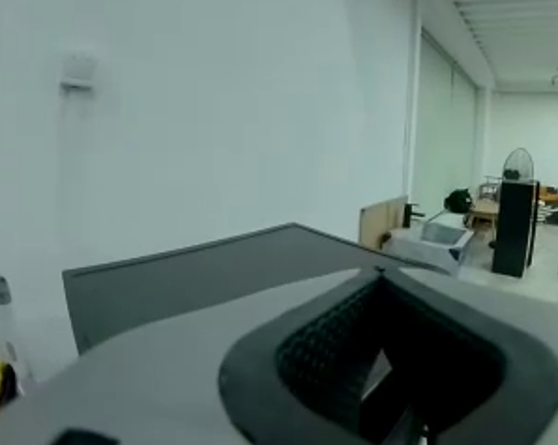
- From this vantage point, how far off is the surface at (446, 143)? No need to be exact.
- About 126in.
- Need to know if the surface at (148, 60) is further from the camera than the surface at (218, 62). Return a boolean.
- False
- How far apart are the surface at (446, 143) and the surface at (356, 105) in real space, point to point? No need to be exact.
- About 101in.
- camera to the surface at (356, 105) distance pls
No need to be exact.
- About 55in.
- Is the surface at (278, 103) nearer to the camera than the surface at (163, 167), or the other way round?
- The surface at (163, 167).
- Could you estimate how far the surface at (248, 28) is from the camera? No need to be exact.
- About 35in.
